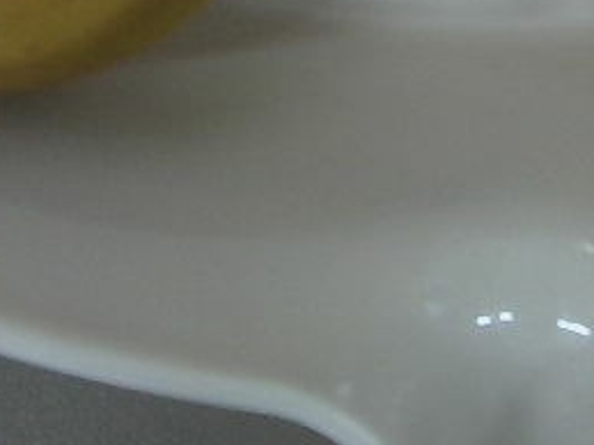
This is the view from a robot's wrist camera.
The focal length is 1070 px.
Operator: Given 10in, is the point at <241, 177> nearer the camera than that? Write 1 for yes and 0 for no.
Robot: 1
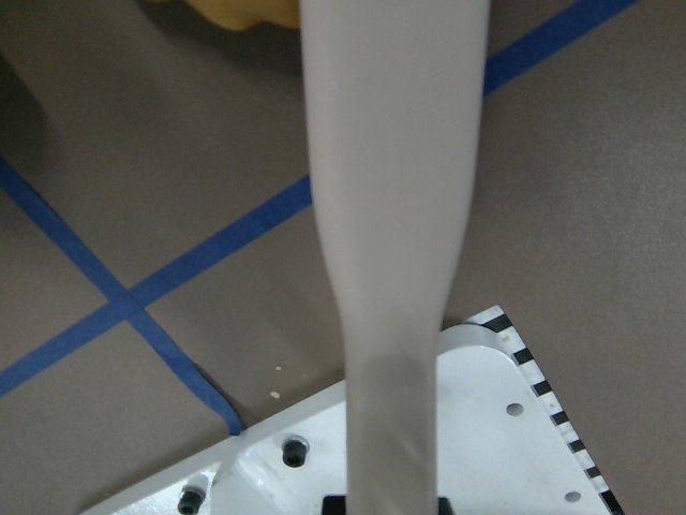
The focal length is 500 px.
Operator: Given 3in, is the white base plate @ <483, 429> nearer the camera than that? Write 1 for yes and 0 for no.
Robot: 0
